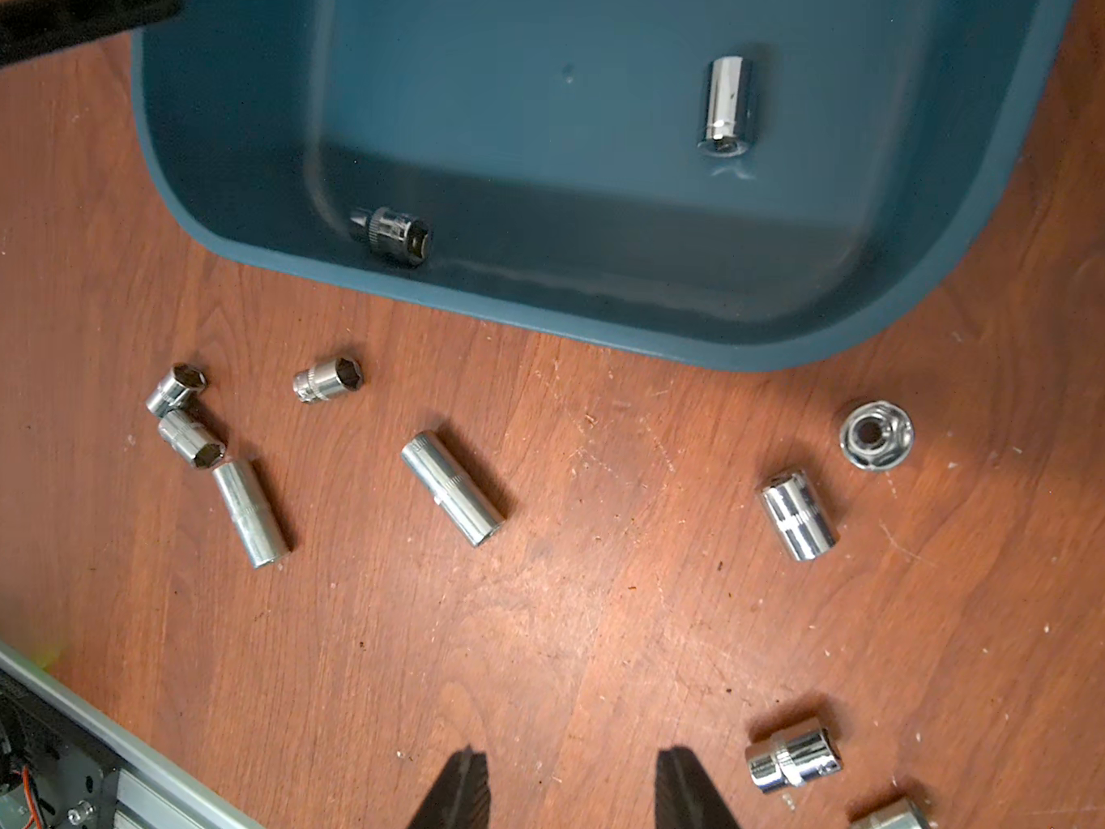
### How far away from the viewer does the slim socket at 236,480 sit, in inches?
From the lens, the slim socket at 236,480 is about 9.9 inches away.

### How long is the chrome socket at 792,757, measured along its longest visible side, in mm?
The longest measurement of the chrome socket at 792,757 is around 29 millimetres.

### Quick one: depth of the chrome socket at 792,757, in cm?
The chrome socket at 792,757 sits 18.5 centimetres from the camera.

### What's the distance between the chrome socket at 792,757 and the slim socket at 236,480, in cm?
The estimated distance from the slim socket at 236,480 to the chrome socket at 792,757 is 25.6 centimetres.

